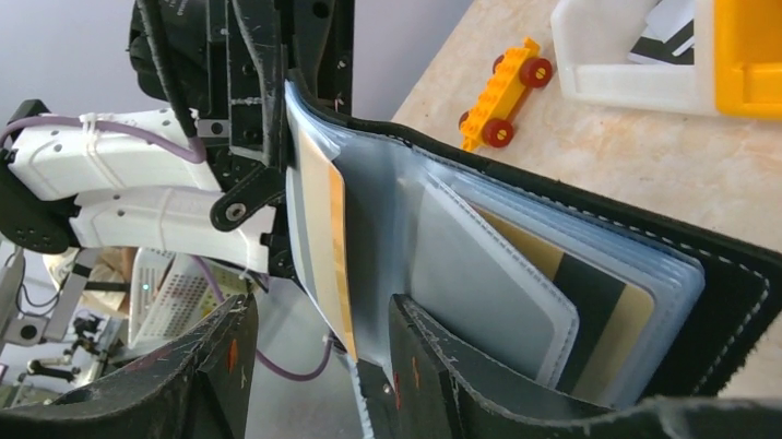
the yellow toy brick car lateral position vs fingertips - right 184 millimetres
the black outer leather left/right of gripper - right
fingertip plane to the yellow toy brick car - 322 millimetres
